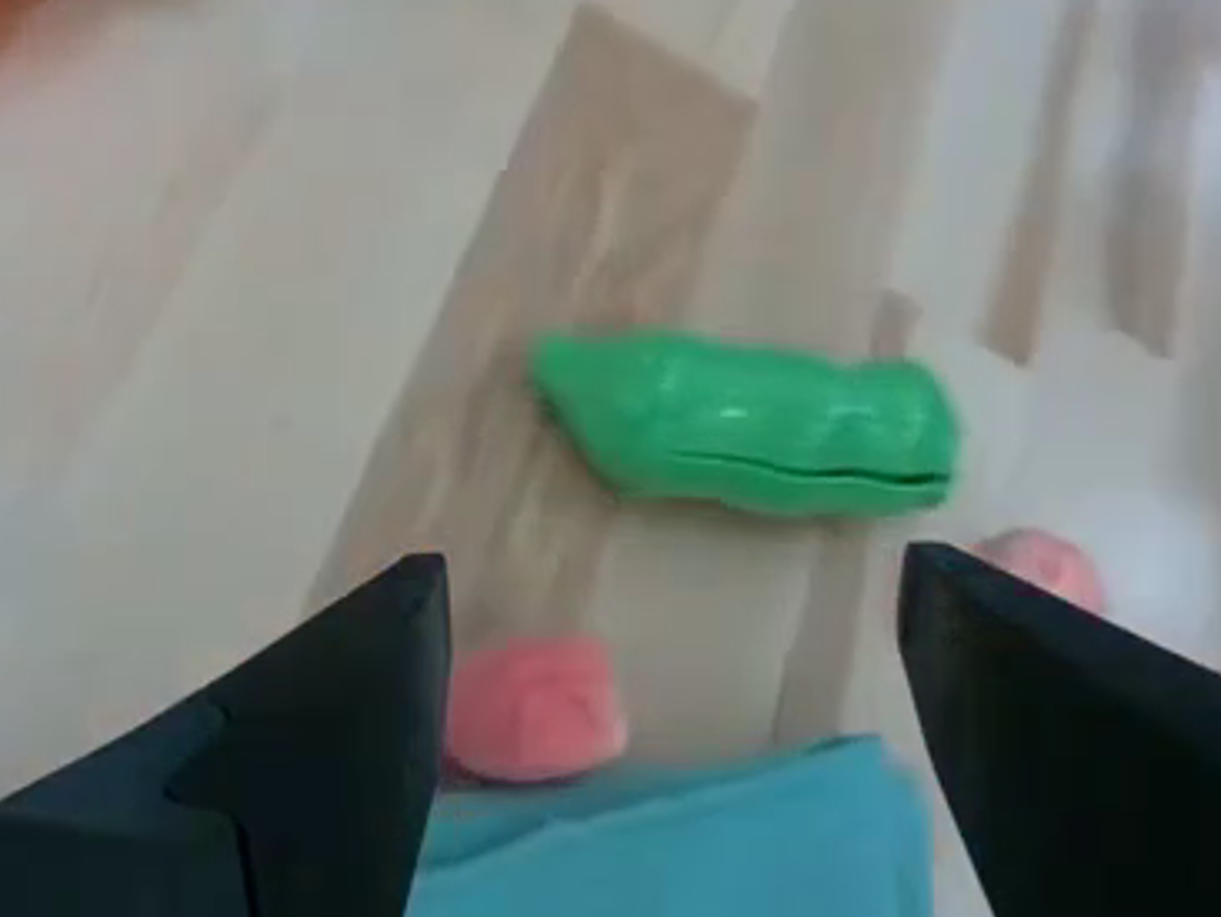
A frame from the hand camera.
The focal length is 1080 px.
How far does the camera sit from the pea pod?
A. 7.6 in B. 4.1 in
A
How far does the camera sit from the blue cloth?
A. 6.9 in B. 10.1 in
A
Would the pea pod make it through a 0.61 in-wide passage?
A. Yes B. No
B
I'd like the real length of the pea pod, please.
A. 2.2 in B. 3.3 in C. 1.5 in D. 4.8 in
B
